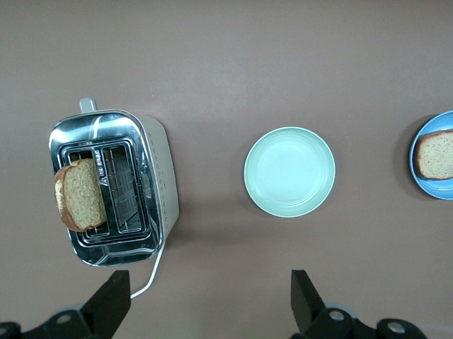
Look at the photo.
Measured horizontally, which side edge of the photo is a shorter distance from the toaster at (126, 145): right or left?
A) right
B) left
B
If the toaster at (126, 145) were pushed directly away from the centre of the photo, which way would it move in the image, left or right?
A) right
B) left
B
